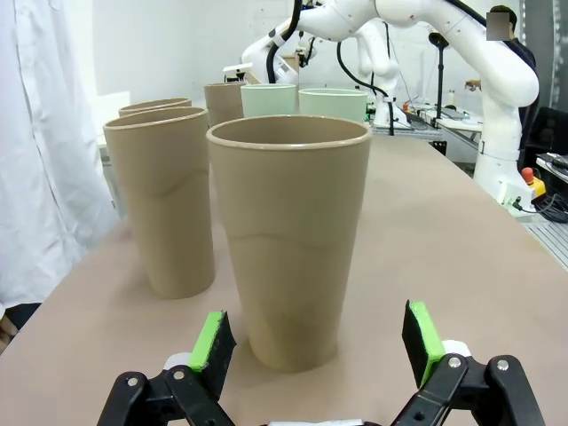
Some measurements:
As far as I can tell, the spot at pixel (445, 360) is 8.3 centimeters from the camera.
As far as I can tell, the spot at pixel (355, 209) is 16.3 centimeters from the camera.
As far as I can tell, the spot at pixel (36, 312) is 24.8 centimeters from the camera.
As far as I can tell, the spot at pixel (477, 29) is 53.2 centimeters from the camera.
As far as I can tell, the spot at pixel (477, 325) is 23.6 centimeters from the camera.
As far as I can tell, the spot at pixel (316, 76) is 292.4 centimeters from the camera.
The distance of the spot at pixel (477, 29) from the spot at pixel (355, 209) is about 67.5 centimeters.
The spot at pixel (221, 77) is at a depth of 318.1 centimeters.
